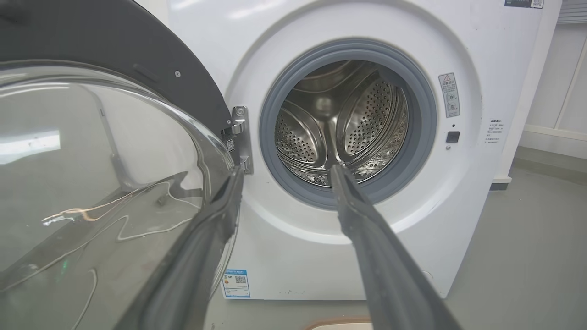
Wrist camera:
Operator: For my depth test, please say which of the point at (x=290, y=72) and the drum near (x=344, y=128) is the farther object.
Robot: drum near (x=344, y=128)
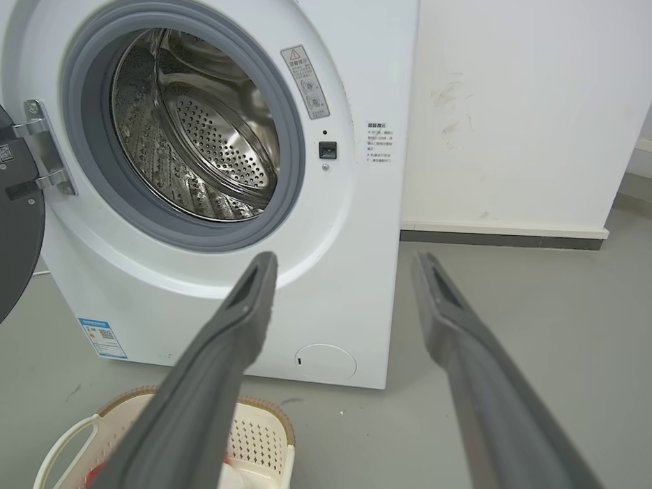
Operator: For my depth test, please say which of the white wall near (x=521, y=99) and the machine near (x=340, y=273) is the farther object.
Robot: white wall
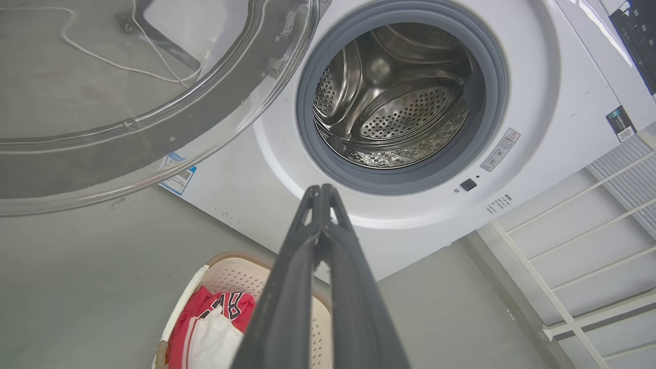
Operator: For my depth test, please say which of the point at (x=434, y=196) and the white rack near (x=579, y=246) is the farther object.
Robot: white rack near (x=579, y=246)
